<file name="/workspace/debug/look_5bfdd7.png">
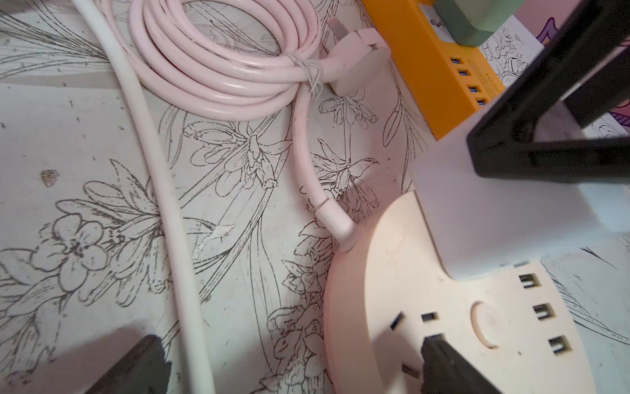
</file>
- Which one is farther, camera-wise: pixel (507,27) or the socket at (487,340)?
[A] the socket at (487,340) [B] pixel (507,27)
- B
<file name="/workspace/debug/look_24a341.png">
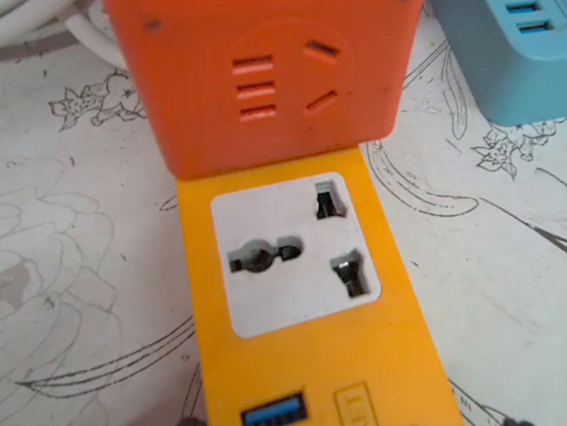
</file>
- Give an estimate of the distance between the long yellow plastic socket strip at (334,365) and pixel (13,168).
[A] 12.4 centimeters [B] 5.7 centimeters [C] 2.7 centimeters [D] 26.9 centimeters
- A
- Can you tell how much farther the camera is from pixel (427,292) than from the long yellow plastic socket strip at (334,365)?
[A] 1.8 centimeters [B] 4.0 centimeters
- B
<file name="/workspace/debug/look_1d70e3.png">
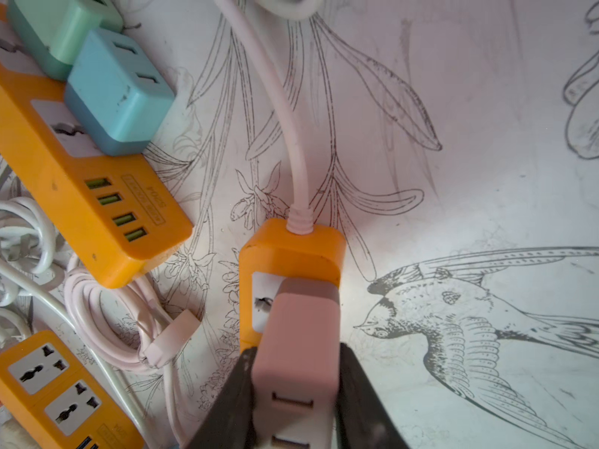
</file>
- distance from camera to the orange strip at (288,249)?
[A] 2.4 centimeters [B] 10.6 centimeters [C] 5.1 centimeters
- B
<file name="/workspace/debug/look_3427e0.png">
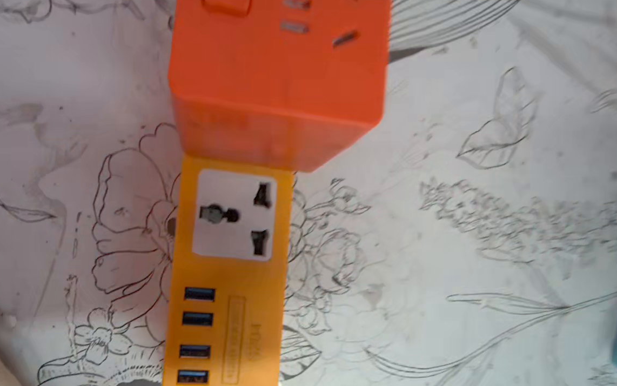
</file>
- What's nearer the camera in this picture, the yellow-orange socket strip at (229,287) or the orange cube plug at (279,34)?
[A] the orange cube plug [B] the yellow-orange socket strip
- A
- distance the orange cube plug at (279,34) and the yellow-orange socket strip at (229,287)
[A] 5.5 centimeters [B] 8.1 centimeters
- B
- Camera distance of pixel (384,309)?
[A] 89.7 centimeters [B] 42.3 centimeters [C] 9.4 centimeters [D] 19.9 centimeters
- D
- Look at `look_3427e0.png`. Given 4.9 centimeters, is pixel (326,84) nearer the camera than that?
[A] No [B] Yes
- A
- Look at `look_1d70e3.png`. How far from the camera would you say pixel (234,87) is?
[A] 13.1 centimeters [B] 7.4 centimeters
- A
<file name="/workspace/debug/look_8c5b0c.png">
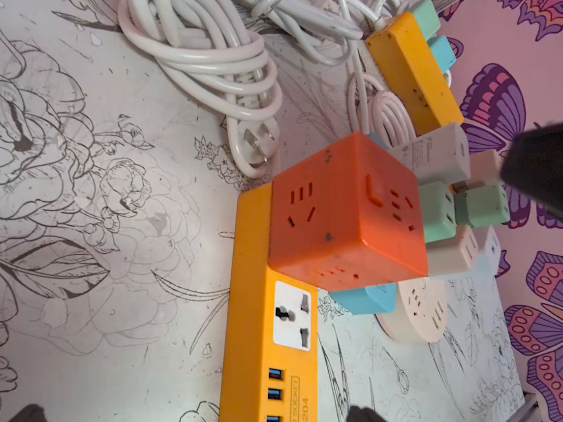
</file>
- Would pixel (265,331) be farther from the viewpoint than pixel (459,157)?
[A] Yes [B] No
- B
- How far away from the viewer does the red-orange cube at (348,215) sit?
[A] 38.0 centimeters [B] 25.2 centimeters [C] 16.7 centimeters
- C
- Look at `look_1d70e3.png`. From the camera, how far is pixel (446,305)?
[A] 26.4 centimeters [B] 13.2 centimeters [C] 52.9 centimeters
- B
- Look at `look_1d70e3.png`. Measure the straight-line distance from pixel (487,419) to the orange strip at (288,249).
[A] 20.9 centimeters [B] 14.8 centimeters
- B
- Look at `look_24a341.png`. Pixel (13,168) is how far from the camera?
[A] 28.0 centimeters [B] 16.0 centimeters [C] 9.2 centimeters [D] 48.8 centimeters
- B
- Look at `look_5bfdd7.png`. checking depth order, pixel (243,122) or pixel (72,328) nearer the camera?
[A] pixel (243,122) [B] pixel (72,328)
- B
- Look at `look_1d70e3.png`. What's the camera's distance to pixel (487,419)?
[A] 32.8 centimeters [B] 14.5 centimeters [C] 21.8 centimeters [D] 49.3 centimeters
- B
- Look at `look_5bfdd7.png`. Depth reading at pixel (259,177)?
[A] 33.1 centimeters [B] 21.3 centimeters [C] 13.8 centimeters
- C
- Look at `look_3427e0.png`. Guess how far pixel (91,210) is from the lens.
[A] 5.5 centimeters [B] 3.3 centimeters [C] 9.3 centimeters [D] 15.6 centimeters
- D
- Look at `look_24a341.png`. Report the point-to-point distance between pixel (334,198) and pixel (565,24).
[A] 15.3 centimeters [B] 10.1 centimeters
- B
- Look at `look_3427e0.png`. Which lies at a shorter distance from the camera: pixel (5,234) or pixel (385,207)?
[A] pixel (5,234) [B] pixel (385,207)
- A
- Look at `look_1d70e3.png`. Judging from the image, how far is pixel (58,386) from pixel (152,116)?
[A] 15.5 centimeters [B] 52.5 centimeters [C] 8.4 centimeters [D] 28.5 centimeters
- D
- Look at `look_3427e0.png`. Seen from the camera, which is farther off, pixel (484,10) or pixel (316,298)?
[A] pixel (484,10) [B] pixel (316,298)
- A
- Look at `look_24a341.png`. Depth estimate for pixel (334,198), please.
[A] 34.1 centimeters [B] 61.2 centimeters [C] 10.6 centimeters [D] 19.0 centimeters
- C
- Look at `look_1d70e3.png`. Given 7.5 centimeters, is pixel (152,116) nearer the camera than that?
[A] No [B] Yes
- A
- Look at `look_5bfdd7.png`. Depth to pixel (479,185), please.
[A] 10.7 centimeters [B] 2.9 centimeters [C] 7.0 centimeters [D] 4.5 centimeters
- A
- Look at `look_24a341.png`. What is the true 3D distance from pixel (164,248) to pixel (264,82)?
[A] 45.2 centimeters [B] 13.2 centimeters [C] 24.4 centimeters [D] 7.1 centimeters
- D
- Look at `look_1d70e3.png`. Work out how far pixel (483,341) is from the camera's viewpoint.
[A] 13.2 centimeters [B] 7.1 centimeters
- A
